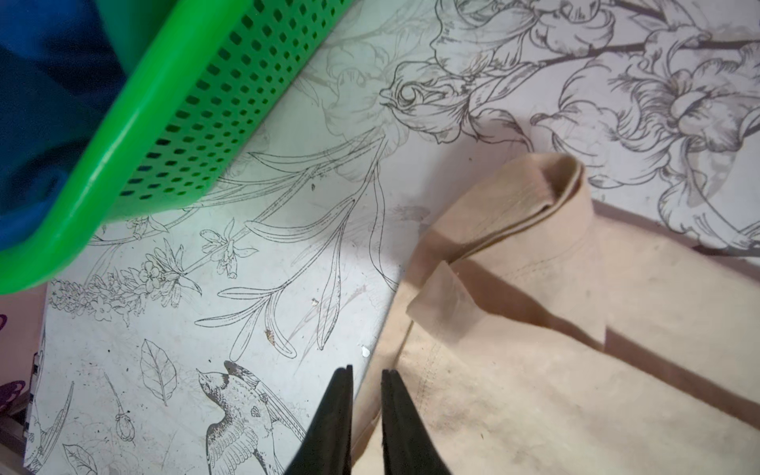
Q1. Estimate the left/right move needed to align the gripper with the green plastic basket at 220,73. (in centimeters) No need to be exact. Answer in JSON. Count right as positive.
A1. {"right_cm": -6}

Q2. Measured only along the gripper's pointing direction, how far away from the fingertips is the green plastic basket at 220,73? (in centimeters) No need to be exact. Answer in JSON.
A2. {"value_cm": 7}

